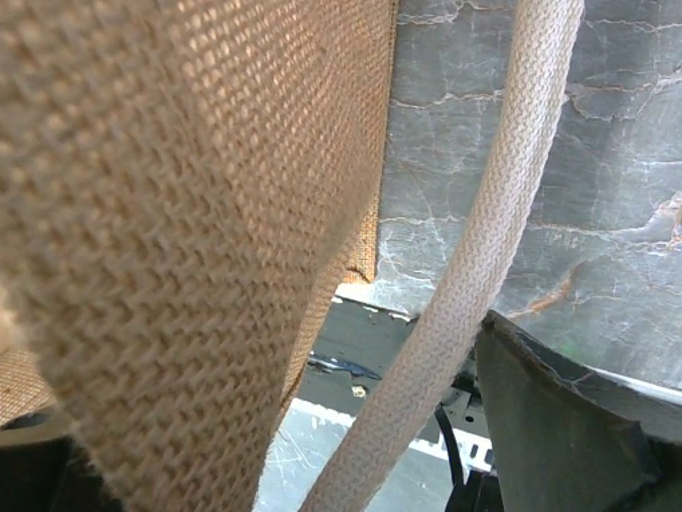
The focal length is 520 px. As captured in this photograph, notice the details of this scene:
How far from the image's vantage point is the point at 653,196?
241 millimetres

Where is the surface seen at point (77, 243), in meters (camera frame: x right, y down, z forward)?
(-0.026, -0.001, 0.052)

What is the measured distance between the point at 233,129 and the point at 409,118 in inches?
7.94

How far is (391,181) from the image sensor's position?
294 mm

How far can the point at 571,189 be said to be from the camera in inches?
10.06

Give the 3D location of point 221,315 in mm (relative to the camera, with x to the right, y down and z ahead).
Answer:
(-17, 9, 77)

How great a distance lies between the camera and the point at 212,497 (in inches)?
3.11

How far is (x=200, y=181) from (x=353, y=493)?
75 millimetres

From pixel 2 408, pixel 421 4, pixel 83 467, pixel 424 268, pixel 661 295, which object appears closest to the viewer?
pixel 83 467

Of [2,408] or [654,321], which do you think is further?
[654,321]

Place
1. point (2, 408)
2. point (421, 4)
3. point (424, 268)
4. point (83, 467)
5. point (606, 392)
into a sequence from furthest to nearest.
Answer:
1. point (424, 268)
2. point (421, 4)
3. point (2, 408)
4. point (606, 392)
5. point (83, 467)

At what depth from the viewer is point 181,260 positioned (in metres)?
0.07

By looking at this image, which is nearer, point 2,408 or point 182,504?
point 182,504

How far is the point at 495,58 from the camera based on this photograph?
0.24 metres

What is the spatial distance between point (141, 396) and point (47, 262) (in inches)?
0.81

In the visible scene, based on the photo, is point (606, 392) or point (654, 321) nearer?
point (606, 392)

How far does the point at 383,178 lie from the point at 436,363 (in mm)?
193

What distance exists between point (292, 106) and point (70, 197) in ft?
0.22

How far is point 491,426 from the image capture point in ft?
0.42

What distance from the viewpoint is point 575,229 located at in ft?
0.87

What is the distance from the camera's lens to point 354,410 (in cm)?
40.0

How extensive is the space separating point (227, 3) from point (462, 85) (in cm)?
19.2

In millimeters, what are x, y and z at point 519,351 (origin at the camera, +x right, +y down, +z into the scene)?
(38, 20, 108)
